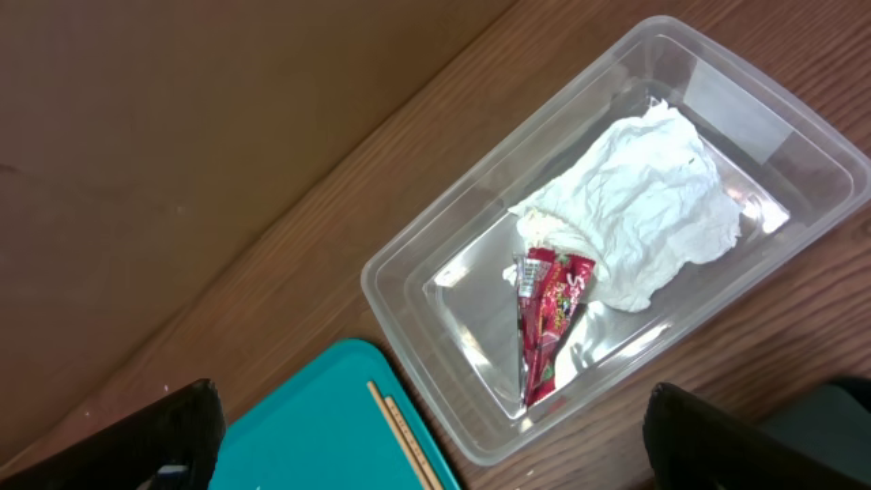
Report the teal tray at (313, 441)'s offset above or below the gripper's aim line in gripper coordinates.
down 0.327 m

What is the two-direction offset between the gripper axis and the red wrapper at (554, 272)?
right 0.100 m / down 0.103 m

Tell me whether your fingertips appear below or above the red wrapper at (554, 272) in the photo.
below

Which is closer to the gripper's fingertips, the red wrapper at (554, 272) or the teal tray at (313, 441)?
the red wrapper

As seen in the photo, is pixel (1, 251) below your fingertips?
no

